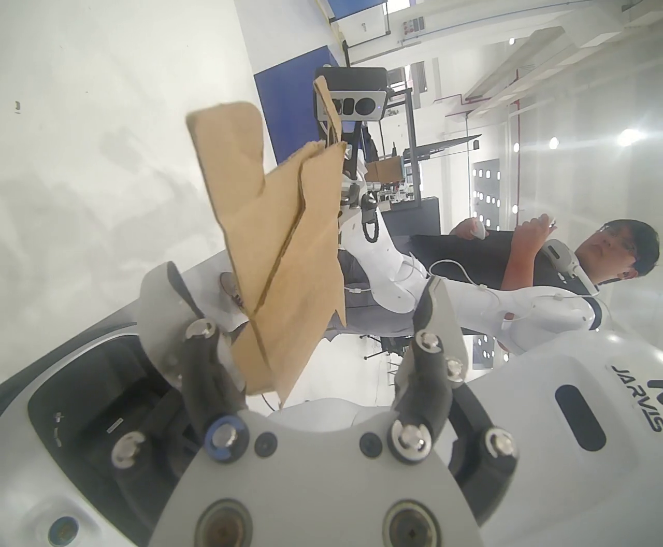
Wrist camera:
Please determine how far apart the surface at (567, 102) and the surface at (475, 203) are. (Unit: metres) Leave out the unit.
2.722
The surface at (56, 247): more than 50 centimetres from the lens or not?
no
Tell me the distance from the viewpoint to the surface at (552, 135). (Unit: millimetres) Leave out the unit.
5127
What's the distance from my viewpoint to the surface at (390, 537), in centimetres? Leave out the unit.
4.6
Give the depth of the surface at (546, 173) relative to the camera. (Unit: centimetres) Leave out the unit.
534.2
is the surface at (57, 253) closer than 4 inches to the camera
no
